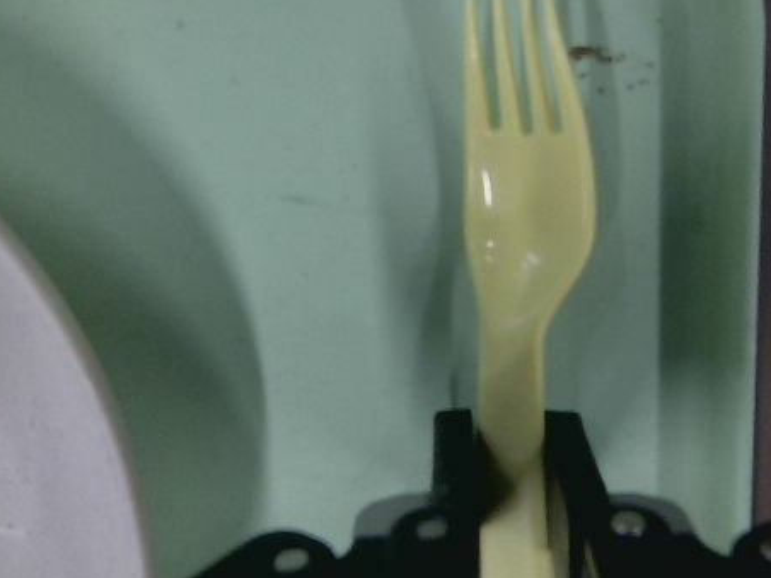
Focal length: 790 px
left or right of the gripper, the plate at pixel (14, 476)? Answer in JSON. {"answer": "left"}
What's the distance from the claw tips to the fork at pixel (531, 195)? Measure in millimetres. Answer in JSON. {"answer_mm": 59}
